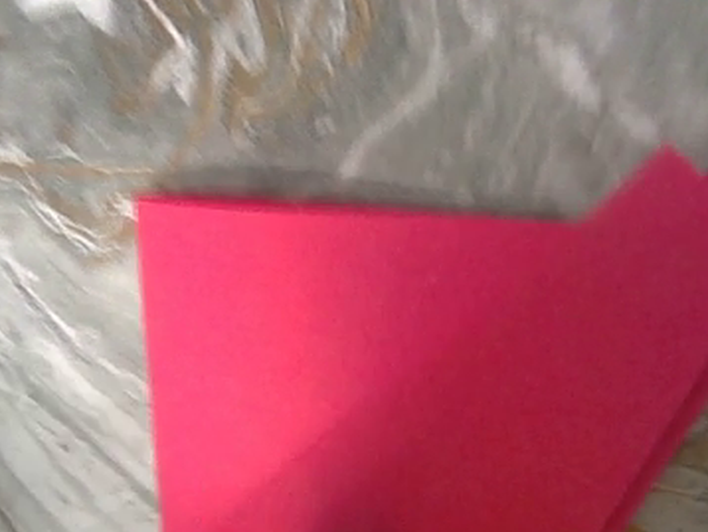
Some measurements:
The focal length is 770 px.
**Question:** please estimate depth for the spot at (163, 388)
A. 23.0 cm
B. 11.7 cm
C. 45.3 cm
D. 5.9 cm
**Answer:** B.

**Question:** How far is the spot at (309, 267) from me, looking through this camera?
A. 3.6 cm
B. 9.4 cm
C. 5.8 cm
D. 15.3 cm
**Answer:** B.

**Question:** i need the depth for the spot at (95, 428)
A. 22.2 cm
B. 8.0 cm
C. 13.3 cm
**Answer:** C.

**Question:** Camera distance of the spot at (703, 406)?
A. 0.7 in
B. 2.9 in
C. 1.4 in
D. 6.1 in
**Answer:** B.

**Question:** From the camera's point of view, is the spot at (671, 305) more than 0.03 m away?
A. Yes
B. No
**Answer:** A.

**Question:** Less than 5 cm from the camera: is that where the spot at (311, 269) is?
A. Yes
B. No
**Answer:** B.

